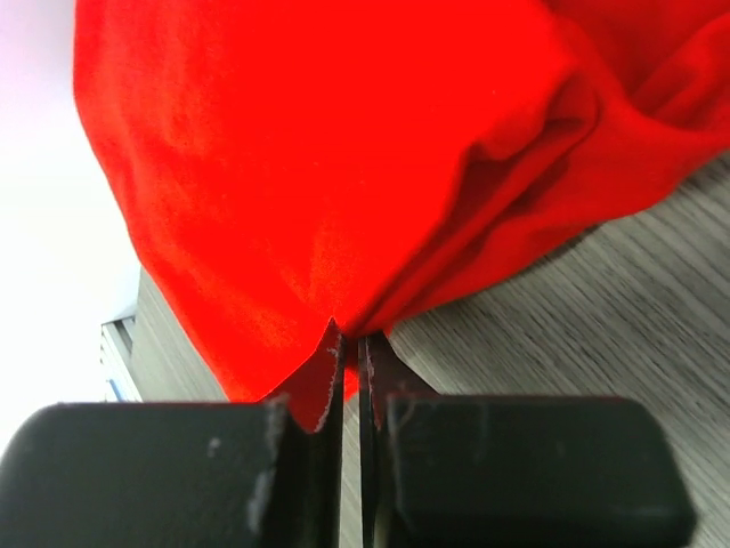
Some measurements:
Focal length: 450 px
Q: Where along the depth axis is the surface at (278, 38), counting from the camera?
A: I'd say 133 mm.
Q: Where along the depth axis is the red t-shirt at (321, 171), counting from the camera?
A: I'd say 137 mm.
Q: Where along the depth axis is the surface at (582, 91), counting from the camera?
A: I'd say 79 mm.
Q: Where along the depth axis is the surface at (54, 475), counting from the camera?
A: I'd say 31 mm.
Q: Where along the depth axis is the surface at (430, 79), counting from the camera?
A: I'd say 103 mm.
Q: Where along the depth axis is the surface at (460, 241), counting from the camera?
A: I'd say 105 mm.
